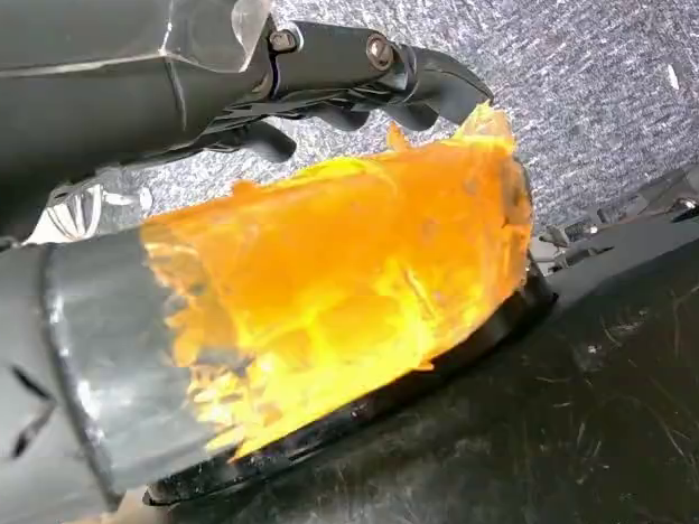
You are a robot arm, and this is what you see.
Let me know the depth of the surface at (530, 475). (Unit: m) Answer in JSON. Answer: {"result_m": 0.071}
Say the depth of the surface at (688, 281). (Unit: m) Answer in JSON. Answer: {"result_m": 0.092}
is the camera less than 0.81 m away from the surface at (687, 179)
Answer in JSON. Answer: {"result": true}
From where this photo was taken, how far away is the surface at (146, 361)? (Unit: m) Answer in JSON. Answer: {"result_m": 0.057}
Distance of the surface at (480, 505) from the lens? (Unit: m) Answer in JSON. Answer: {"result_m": 0.069}
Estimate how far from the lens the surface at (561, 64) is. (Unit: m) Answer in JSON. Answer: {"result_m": 0.523}
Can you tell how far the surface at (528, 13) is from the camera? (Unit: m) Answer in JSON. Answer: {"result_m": 0.536}
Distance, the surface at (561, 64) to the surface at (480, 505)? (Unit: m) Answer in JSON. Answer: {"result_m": 0.563}
